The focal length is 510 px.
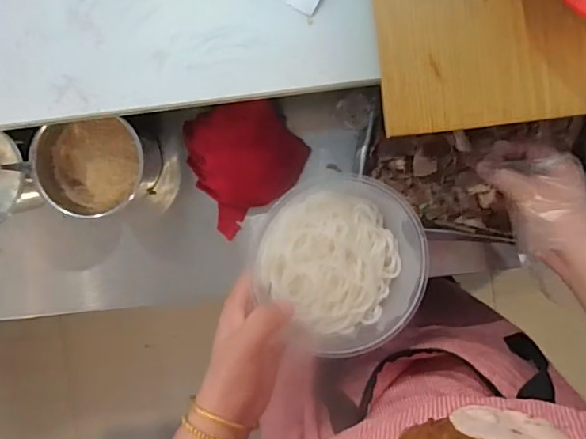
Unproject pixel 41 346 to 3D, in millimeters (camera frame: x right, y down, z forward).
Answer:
(-658, 329, 1394)

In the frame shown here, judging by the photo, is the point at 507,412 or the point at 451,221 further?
the point at 451,221

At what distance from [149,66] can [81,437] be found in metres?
1.268

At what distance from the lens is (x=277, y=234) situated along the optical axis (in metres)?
0.433

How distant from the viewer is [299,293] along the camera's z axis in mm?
433

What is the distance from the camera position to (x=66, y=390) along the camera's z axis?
4.631 ft

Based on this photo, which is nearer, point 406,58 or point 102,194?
point 406,58

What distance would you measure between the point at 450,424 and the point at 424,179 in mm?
307

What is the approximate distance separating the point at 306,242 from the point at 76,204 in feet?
0.915

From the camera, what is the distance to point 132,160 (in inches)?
20.62

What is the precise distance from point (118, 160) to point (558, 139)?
0.458m

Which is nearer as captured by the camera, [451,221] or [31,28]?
[31,28]

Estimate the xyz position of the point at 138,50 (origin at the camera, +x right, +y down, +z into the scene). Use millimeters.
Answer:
(-139, -154, 455)

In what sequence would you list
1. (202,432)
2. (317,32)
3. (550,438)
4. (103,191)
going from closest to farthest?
(550,438) < (202,432) < (317,32) < (103,191)

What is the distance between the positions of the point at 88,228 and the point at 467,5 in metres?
0.466

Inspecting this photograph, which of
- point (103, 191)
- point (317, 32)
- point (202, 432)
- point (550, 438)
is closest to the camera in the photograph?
point (550, 438)

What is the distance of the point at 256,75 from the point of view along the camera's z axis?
0.455m

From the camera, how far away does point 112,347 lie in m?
1.407

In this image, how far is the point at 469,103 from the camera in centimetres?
40.5

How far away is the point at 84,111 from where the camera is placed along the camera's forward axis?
47.2 cm

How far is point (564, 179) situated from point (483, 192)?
0.071m

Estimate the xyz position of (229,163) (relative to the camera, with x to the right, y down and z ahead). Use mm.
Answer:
(-66, -60, 529)

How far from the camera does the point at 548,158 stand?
1.450ft
